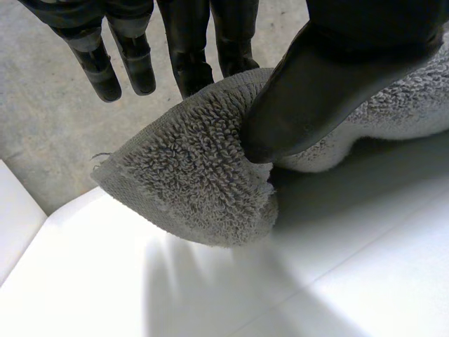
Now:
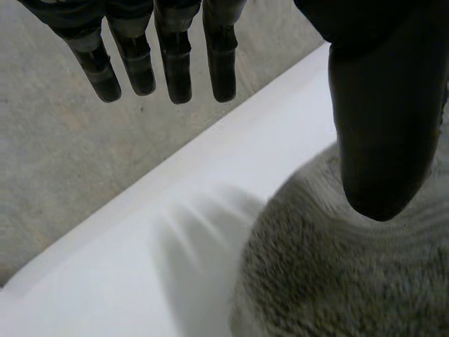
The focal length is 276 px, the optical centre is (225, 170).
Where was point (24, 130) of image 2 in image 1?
[80, 103]
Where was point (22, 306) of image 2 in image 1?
[67, 224]
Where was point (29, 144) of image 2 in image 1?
[83, 114]
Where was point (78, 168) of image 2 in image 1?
[115, 137]
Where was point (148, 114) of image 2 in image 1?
[173, 103]
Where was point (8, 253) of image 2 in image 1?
[55, 193]
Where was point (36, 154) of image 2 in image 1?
[86, 122]
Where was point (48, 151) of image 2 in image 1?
[95, 121]
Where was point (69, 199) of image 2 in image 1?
[104, 159]
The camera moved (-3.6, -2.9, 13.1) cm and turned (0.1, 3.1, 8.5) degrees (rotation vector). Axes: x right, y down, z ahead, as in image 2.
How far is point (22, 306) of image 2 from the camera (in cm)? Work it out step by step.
In image 1: (67, 224)
Lens distortion: small
With the camera's turn undone = (67, 224) rotated by (-0.1, -3.1, -8.5) degrees = (57, 251)
Disparity in y = 251 - 306 = -55 px
Pixels from centre = 251 - 170 = 81 px
Depth = (focal length * move down - pixels from centre * move ahead) / disparity = (276 * (-2.9) - 81 * 13.1) / (-55) = (-800.4 - 1061.1) / (-55) = -1861.5 / (-55) = 33.8 cm
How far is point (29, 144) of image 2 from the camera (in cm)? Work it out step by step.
In image 1: (83, 114)
Lens distortion: small
With the camera's turn undone = (83, 114) rotated by (-0.1, -3.1, -8.5) degrees = (57, 136)
Disparity in x = 57 - 29 = 28 px
Pixels from centre = 57 - 225 = -168 px
Depth = (focal length * move right - pixels from centre * move ahead) / disparity = (276 * (-3.6) - (-168) * 13.1) / 28 = (-993.6 - (-2200.8)) / 28 = 1207.2 / 28 = 43.1 cm
